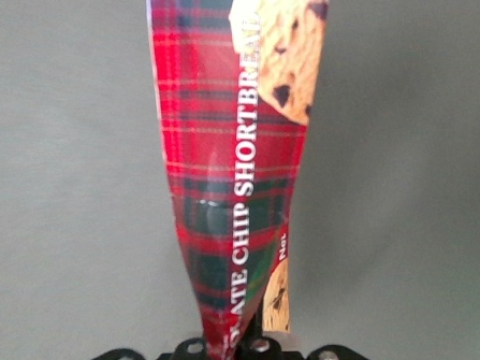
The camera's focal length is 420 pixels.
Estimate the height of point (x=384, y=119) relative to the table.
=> approximately 0.0 inches
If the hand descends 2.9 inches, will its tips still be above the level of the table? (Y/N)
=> Y
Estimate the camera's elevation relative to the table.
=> approximately 12.0 inches
